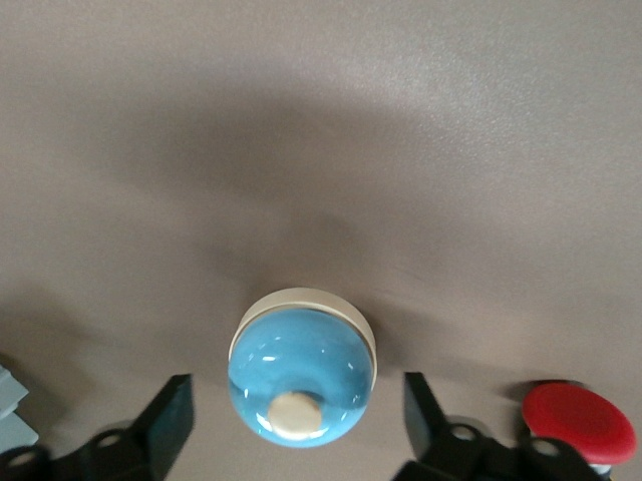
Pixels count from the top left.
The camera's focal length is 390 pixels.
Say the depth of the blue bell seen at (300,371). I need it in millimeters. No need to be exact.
140 mm
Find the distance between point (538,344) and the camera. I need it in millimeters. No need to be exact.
165 mm
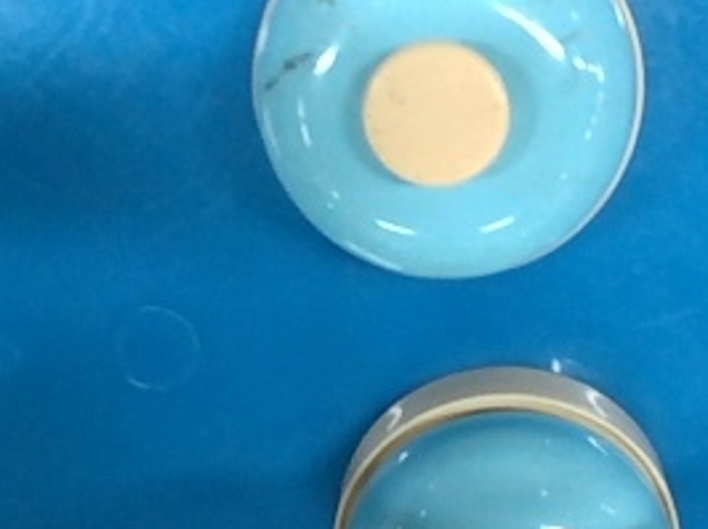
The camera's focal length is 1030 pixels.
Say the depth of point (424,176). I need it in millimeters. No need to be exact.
143 mm
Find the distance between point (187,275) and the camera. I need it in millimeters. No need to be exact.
197 mm
